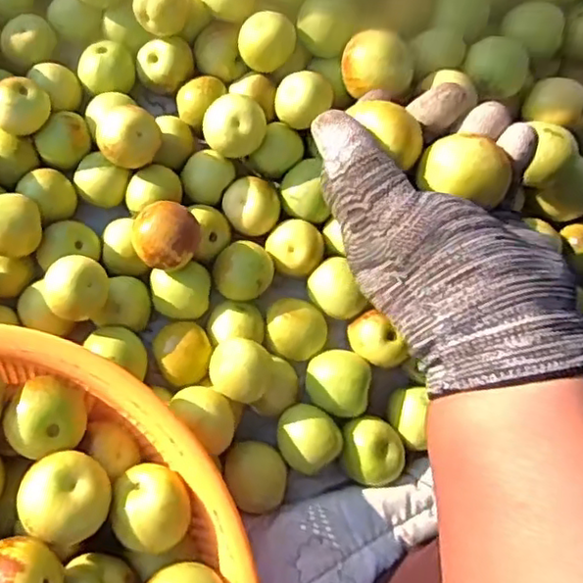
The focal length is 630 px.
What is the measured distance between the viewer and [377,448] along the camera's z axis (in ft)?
1.199

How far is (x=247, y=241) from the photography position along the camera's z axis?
378 mm

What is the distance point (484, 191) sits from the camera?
0.295m

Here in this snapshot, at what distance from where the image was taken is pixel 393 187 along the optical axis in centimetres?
27.5

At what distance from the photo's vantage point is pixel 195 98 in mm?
378

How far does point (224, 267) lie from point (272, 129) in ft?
0.301

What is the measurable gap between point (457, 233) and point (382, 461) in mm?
150

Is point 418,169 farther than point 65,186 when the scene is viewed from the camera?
No

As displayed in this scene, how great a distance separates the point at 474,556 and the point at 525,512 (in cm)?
2.5

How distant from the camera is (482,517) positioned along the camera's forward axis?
0.825ft

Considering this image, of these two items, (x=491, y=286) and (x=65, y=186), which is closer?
(x=491, y=286)

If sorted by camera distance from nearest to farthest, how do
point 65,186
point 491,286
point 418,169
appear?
point 491,286 → point 418,169 → point 65,186

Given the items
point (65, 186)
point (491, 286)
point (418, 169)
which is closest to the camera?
point (491, 286)

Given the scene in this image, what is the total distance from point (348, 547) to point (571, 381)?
0.156 meters

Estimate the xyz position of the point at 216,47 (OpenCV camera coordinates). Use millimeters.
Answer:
(-48, -156, 386)

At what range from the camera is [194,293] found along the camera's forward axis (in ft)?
1.171

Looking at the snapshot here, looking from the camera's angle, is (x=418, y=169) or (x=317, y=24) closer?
(x=418, y=169)

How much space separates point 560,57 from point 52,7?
33.2 centimetres

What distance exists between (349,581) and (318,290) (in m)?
0.152

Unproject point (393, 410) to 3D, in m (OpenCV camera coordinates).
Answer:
(0.054, 0.066, 0.388)

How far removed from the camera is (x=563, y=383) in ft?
0.844

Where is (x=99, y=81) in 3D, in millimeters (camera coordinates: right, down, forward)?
(-119, -132, 366)

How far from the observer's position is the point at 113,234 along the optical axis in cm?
35.5
